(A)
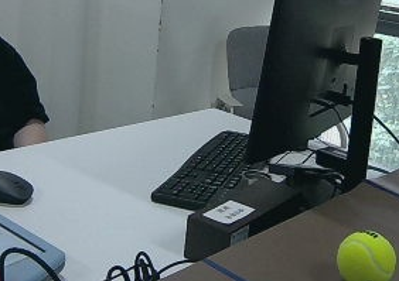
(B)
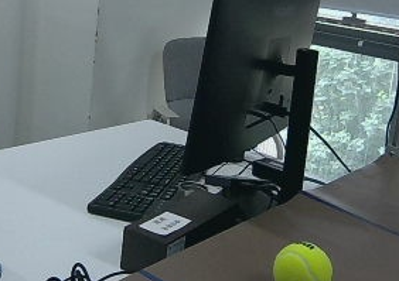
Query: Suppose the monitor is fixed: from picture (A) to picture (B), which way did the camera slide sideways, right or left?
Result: right
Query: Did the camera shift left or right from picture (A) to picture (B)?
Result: right
